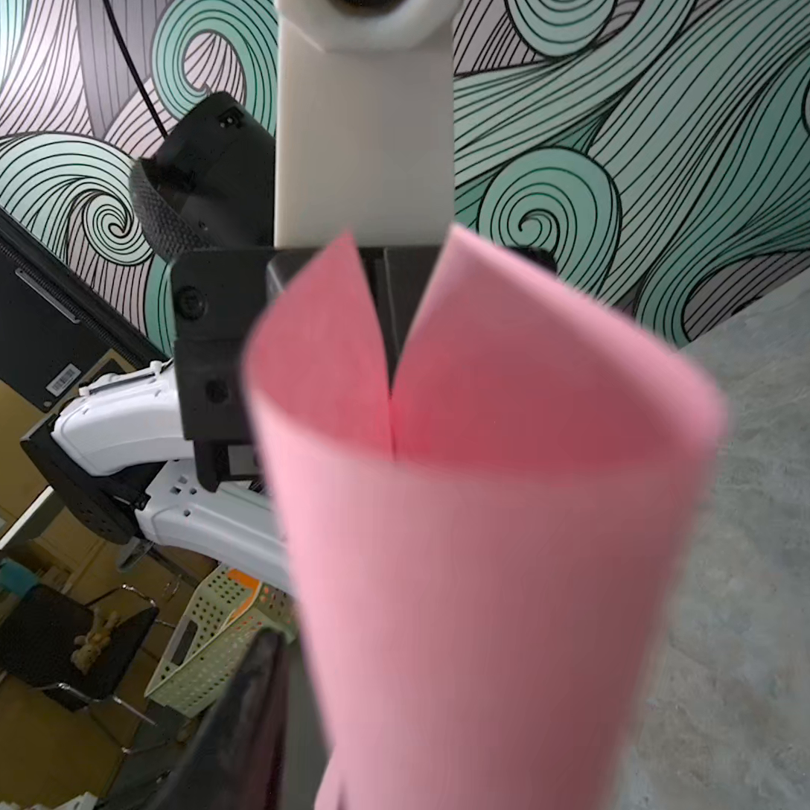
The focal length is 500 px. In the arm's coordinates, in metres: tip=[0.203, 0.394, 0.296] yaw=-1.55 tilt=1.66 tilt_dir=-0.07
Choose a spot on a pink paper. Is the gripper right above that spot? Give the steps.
Pink paper: pixel (486, 663)
Where the gripper would land: below the picture
Gap right in the picture ≈ 0.033 m
Gap up in the picture ≈ -0.031 m, after correcting for the viewing angle (in raw pixels, the point is above the landing spot)
Picture right, in the arm's axes = (cos(yaw), sin(yaw)) = (cos(-1.55), sin(-1.55)) = (0.021, -1.000)
Picture up, in the arm's axes = (-sin(yaw), cos(yaw)) = (1.000, 0.021)
Move = gap right × picture right + gap up × picture up = 0.033 × (0.021, -1.000) + (-0.031) × (1.000, 0.021) = (-0.030, -0.034) m
Target = tip + move = (0.203, 0.394) + (-0.030, -0.034) = (0.173, 0.360) m
Length of the move = √((-0.030)² + (-0.034)²) = 0.045 m
Lined up (within 0.02 m)? 0.045 ≥ 0.02, so no
